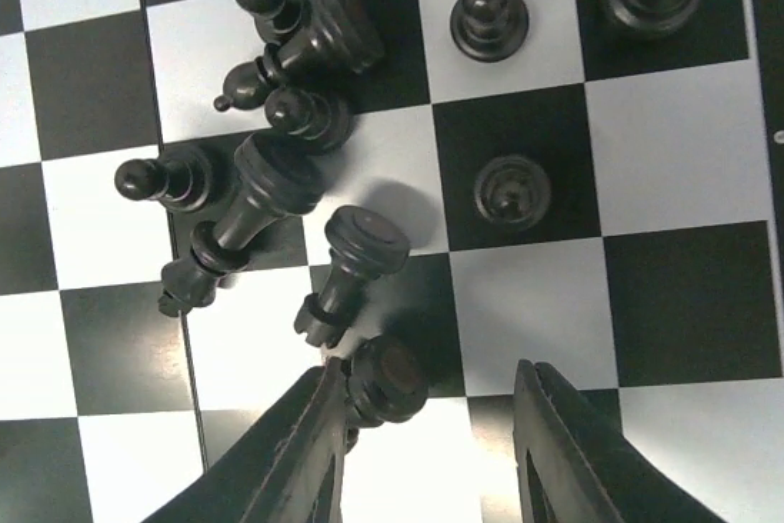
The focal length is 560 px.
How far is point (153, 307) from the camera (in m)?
0.13
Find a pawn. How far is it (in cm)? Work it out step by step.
Position in the image: (179, 179)
Endpoints: (114, 180), (213, 180)
Span in the image = 213 - 114 = 99 px
Real span ≈ 2.1 cm
Distance = focal length · real span / span in the image = 560 · 2.1 / 99 = 11.9 cm
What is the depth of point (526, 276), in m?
0.12
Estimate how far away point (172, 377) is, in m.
0.13
